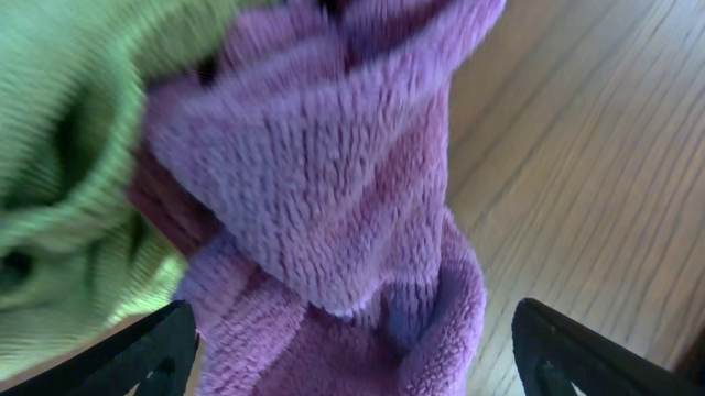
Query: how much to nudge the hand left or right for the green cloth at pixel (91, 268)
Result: Left by 79 millimeters
